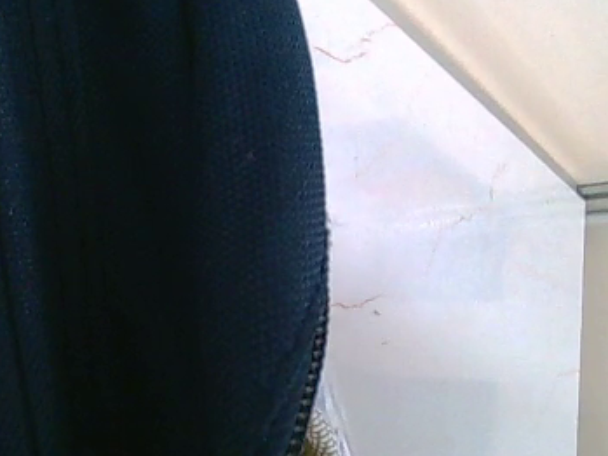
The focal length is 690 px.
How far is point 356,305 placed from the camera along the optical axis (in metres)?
0.473

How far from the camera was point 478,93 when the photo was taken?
65.7 centimetres

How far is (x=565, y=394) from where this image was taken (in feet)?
2.469

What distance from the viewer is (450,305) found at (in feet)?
1.886

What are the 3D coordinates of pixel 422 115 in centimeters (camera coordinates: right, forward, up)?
(9.4, 56.5, 9.0)

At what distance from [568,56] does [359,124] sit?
0.790 feet

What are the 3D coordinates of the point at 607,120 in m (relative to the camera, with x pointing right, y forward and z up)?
(0.303, 0.722, 0.108)

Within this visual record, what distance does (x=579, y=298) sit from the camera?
80.8 cm

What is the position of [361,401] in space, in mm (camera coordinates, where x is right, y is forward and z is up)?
(38, 470, -118)

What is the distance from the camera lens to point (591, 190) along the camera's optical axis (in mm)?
881

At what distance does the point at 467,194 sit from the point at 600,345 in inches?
13.86

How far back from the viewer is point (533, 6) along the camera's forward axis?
1.841 ft

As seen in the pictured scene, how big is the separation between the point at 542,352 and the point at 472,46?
0.314 metres

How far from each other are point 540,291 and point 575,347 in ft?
0.363

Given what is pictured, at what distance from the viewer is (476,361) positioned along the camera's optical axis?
0.602 m

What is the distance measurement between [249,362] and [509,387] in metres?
0.630

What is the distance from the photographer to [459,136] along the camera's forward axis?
0.610 meters
